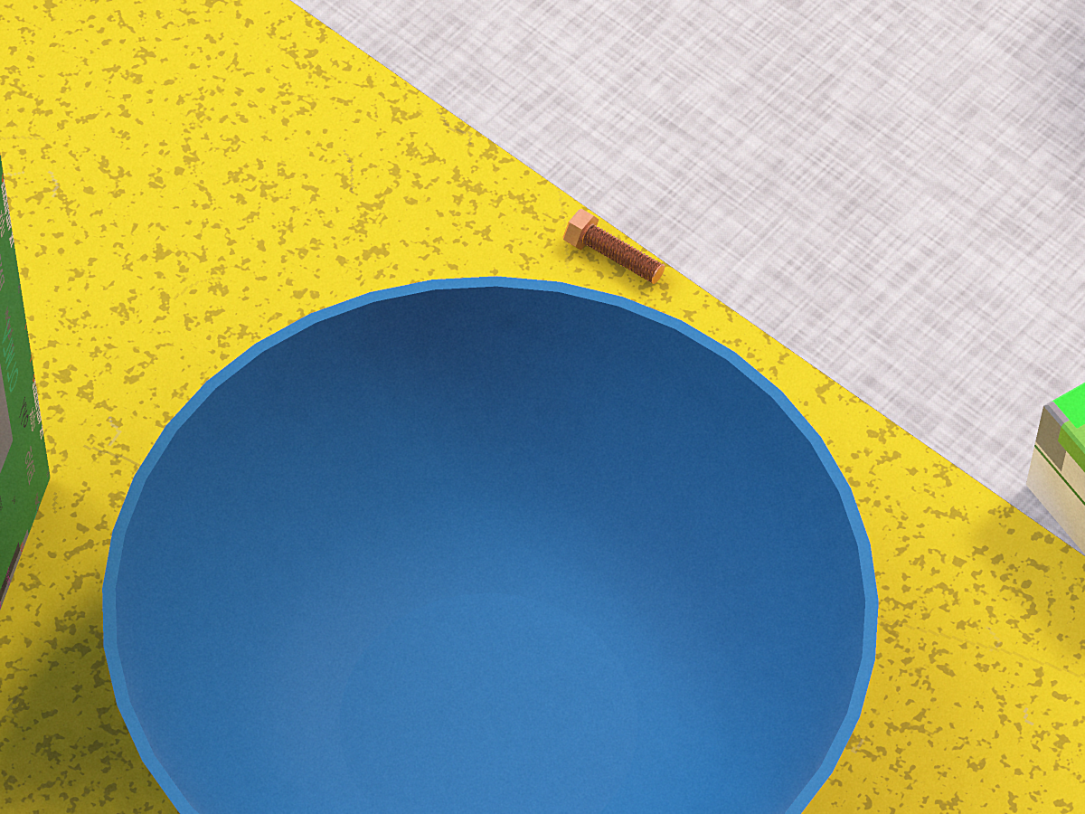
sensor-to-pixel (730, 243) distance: 1065 mm.
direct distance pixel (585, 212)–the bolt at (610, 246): 11 mm.
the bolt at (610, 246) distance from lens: 1056 mm.
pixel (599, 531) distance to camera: 1002 mm.
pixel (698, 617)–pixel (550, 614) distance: 37 mm.
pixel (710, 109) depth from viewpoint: 1089 mm.
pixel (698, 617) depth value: 988 mm.
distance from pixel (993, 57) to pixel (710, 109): 79 mm.
